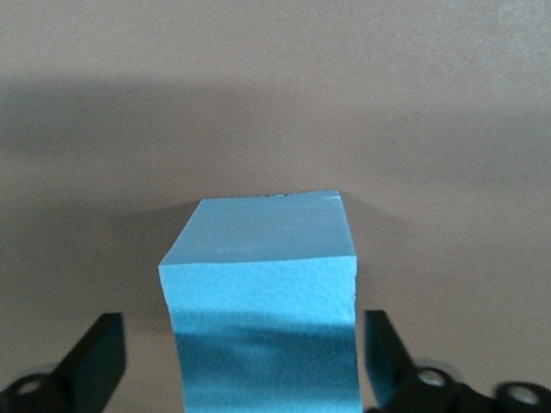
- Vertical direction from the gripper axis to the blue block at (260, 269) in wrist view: Up.
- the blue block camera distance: 12 cm.
